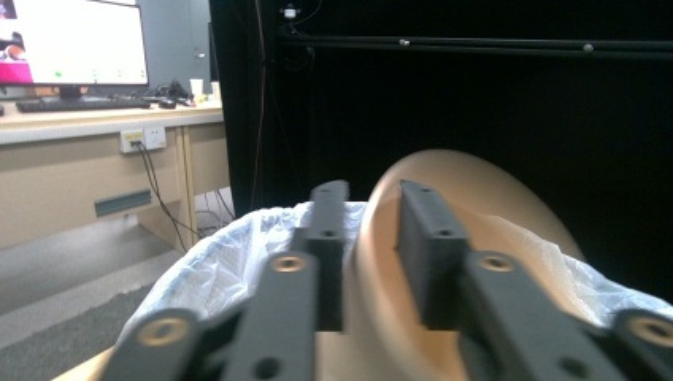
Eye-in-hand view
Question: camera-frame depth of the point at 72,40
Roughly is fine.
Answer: 5 feet

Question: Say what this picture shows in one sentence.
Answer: My gripper is closed around or right by the edge of a tan, rounded object above a bin-like container lined with a white plastic bag, with a desk and a black backdrop behind.

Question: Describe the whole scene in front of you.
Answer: My dark gripper fingers are in the foreground, at the rim of a tan, curved object, with translucent white plastic lining around it. On the left is a light wooden desk with a lit screen, a keyboard and some cups, and cables hang from sockets on its side. A black backdrop with a horizontal bar fills the right side.

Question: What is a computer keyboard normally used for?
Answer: It is used for typing text and commands into a computer.

